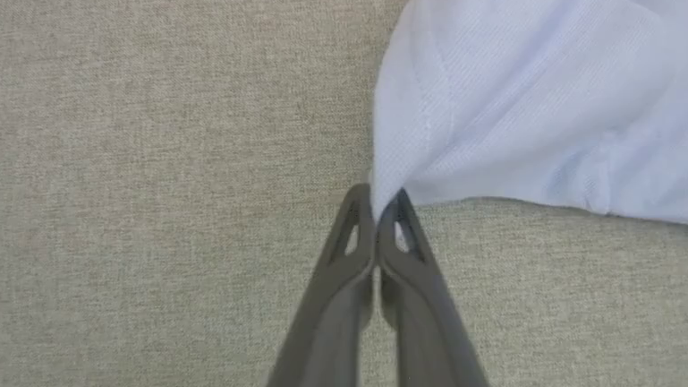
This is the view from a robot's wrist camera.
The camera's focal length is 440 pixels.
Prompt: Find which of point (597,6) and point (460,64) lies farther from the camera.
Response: Of the two, point (597,6) and point (460,64), the farther is point (597,6).

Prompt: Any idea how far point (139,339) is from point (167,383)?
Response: The actual distance between point (139,339) and point (167,383) is close to 2.0 cm.

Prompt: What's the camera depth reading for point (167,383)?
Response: Point (167,383) appears at a camera distance of 16.7 cm.

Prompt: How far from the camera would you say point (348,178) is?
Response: From the viewpoint of this photo, point (348,178) is 17.1 cm away.

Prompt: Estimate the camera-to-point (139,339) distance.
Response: The camera sees point (139,339) at a depth of 16.9 cm.

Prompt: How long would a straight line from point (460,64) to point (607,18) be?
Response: The Euclidean distance from point (460,64) to point (607,18) measures 6.8 cm.

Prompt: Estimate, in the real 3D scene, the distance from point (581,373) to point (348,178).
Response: Measured in 3D, the distance from point (581,373) to point (348,178) is 11.6 cm.

